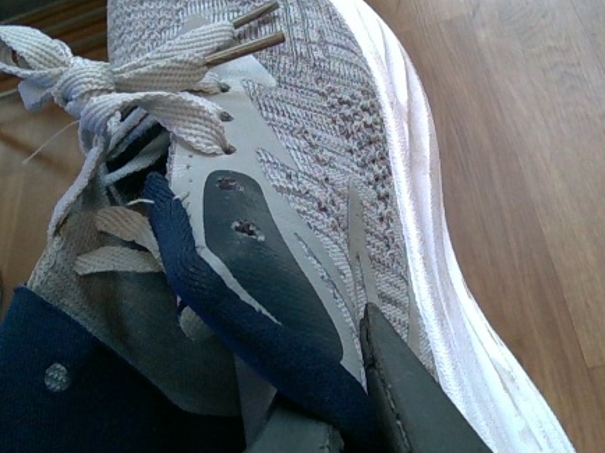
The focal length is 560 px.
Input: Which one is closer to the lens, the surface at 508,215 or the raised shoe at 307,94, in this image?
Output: The raised shoe at 307,94.
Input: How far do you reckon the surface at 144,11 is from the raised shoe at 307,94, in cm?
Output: 6.8 centimetres.
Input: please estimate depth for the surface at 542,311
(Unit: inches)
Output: 21.3 inches.
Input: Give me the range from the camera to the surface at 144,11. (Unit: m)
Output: 0.171 metres.
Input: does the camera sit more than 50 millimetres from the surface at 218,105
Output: Yes.
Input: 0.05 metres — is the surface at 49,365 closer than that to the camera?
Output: No.
